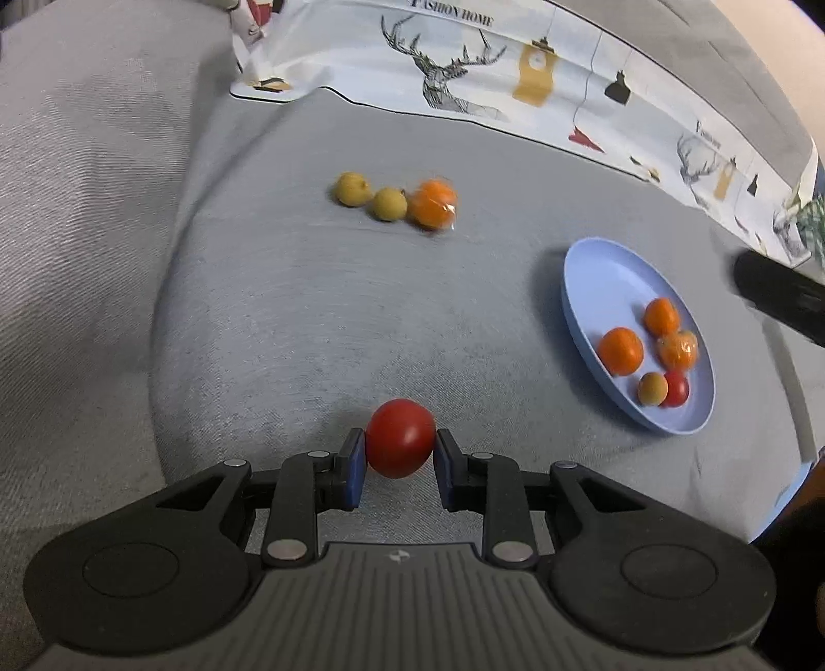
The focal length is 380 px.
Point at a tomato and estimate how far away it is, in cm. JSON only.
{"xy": [402, 427], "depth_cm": 14.3}
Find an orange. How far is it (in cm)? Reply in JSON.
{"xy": [620, 350], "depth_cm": 25.7}
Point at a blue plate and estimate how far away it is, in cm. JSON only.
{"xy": [608, 285], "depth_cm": 32.8}
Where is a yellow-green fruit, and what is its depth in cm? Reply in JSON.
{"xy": [353, 192], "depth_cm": 27.0}
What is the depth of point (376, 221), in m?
0.285
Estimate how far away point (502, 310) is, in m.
0.277
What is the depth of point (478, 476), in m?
0.104
